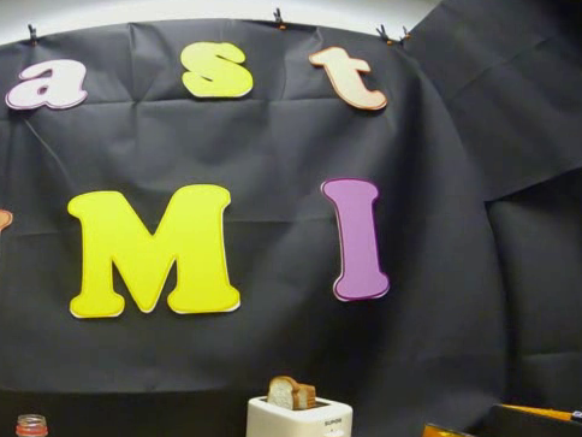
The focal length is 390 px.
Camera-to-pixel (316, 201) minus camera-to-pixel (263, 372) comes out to 194 millimeters.
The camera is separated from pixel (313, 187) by 889 millimeters.
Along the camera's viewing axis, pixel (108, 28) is 975 millimeters out.
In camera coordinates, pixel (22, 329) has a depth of 540 millimeters.
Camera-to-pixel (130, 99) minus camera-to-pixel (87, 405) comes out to 336 millimeters.
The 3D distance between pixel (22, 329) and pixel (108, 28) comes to 1017 millimeters.
